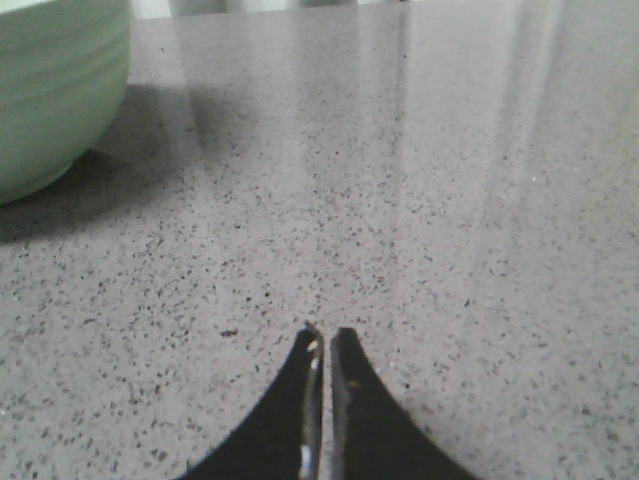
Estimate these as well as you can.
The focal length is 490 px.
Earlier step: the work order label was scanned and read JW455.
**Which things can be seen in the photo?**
A pale green bowl-like object, a speckled countertop and a pair of dark gripper fingers.

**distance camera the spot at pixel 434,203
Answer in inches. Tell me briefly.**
9.4 inches.

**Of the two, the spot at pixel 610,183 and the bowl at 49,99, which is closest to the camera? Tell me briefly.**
I'd say the bowl at 49,99.

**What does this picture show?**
A speckled grey countertop seen from a gripper's camera, with part of a pale green bowl-like object at the upper left and the dark gripper fingers at the bottom.

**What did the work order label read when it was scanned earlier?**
The work order label read JW455.

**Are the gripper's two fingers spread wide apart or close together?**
Close together

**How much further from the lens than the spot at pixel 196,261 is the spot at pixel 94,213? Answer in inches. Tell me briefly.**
Around 1.3 inches deeper.

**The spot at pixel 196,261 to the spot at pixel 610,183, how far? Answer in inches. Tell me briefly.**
My estimate is 8.1 inches.

